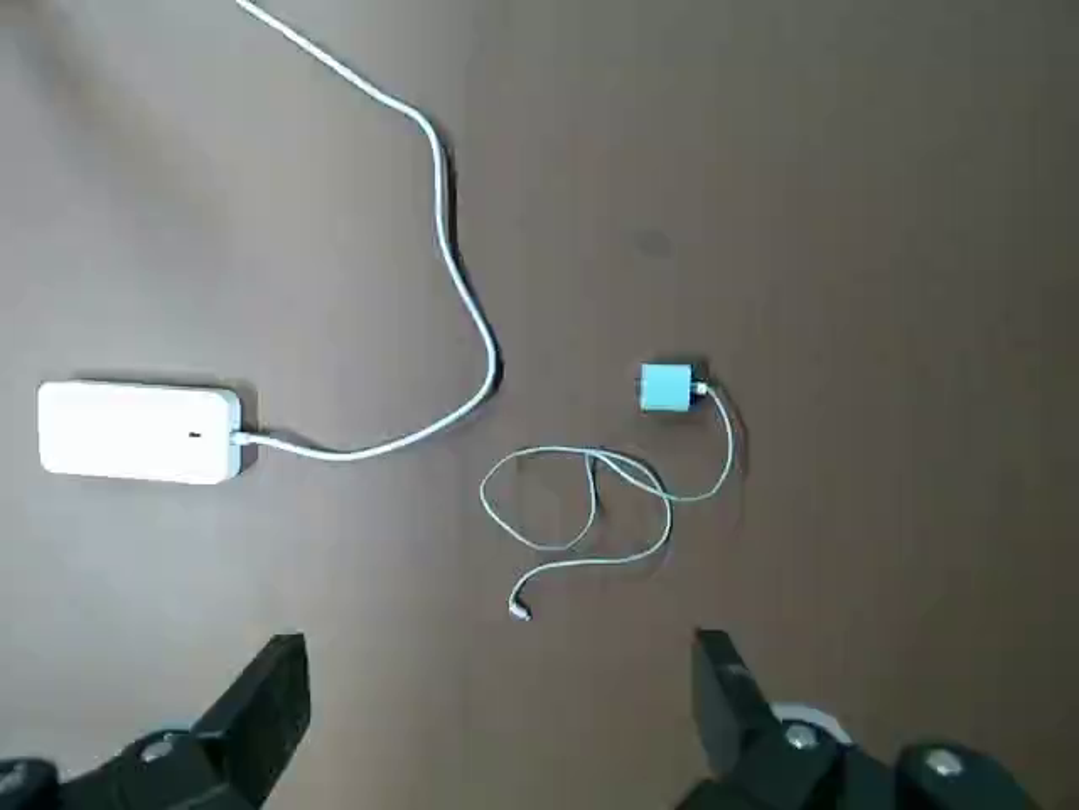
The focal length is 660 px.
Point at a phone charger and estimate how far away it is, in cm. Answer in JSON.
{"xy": [98, 429], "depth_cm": 60.9}
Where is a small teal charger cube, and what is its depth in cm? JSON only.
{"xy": [665, 380], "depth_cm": 59.0}
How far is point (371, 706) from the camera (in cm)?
66.2
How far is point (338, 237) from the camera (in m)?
0.609
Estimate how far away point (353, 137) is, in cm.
59.8
